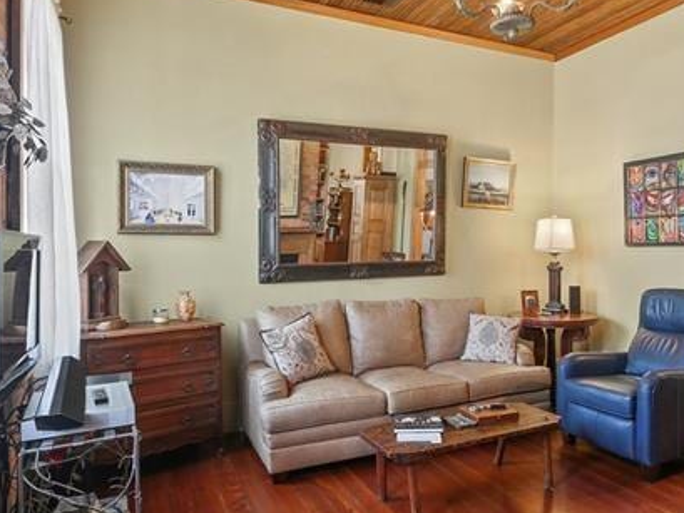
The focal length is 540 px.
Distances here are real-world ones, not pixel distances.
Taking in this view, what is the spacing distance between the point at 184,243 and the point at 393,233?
1.61 meters

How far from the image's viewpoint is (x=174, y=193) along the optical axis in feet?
12.7

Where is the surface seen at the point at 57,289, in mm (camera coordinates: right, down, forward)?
(-1335, 166, 2757)

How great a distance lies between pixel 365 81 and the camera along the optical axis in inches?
174

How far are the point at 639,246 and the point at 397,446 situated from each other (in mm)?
2857

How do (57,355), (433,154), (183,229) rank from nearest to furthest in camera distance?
(57,355), (183,229), (433,154)

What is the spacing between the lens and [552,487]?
9.27ft

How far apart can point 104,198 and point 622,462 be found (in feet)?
12.2

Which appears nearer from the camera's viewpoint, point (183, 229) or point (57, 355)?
point (57, 355)

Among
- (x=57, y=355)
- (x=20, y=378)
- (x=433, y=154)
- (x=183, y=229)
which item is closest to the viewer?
(x=20, y=378)

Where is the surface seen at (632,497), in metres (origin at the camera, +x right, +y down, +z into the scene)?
(1.56, 1.29, 2.67)

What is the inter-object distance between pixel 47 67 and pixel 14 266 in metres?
1.37

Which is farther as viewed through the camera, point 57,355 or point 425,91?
point 425,91

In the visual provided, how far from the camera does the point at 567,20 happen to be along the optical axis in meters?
4.35

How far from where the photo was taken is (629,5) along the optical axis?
13.2 feet

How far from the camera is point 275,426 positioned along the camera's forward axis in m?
3.10

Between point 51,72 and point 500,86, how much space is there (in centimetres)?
356

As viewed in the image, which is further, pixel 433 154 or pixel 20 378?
pixel 433 154

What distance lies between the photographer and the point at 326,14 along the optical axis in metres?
4.29

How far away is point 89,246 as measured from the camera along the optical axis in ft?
11.5

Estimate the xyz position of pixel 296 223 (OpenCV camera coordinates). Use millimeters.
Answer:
(-322, -247, 4149)

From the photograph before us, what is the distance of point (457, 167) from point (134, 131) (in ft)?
8.36

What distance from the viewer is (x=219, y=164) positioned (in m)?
4.01
